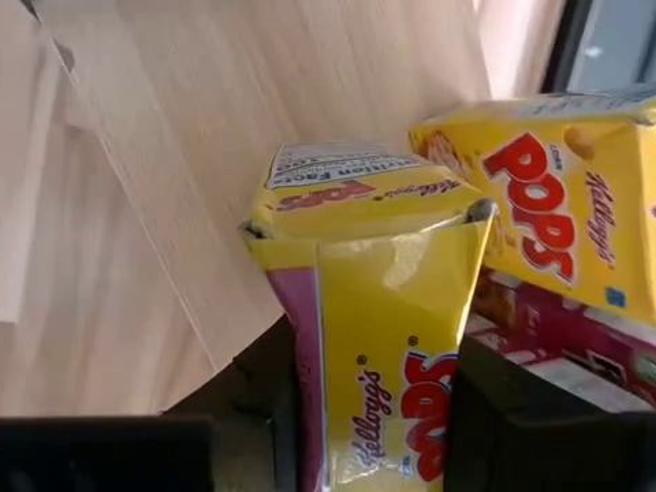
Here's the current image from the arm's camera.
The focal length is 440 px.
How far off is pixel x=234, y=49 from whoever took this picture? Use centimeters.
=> 18.9 centimeters
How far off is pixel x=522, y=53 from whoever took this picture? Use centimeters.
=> 42.6 centimeters
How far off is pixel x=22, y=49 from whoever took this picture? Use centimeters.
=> 27.7 centimeters
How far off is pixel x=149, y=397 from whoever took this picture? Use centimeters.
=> 35.6 centimeters
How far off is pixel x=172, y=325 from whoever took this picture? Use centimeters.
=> 35.2 centimeters
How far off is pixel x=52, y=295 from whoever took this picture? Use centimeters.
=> 31.3 centimeters
